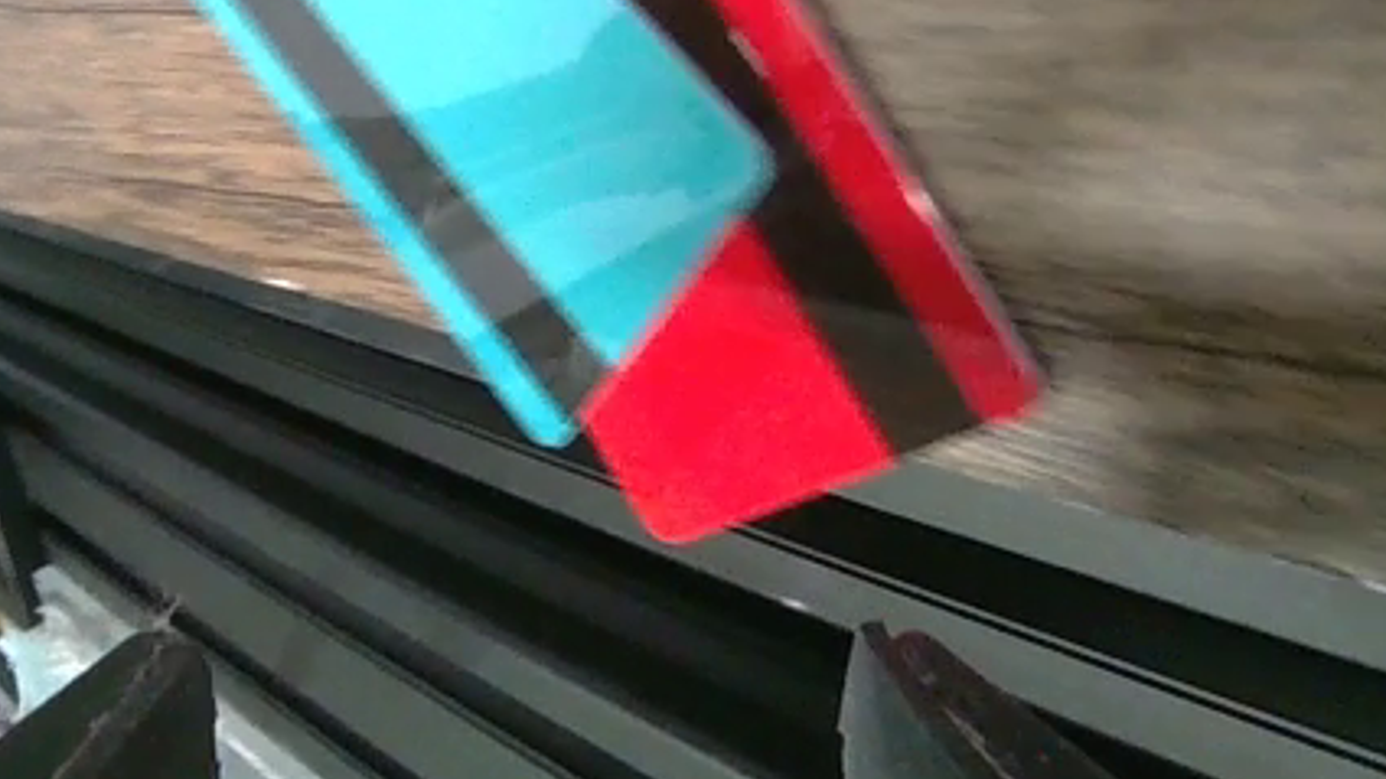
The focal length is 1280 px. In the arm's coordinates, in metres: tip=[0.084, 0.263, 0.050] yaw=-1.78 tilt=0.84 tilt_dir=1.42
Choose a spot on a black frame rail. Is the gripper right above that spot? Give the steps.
Black frame rail: at (591, 708)
Going straight down, the gripper lands at: (839, 500)
Offset right in the picture ≈ -0.029 m
Offset up in the picture ≈ -0.050 m
Picture right, in the arm's axes = (cos(yaw), sin(yaw)) = (cos(-1.78), sin(-1.78)) = (-0.208, -0.978)
Picture up, in the arm's axes = (-sin(yaw), cos(yaw)) = (0.978, -0.208)
Move = offset right × picture right + offset up × picture up = -0.029 × (-0.208, -0.978) + (-0.050) × (0.978, -0.208) = (-0.043, 0.039) m
Goal = tip + move = (0.084, 0.263) + (-0.043, 0.039) = (0.041, 0.302) m
Length of the move = √((-0.043)² + 0.039²) = 0.058 m
Lined up (within 0.02 m)? 0.058 ≥ 0.02, so no
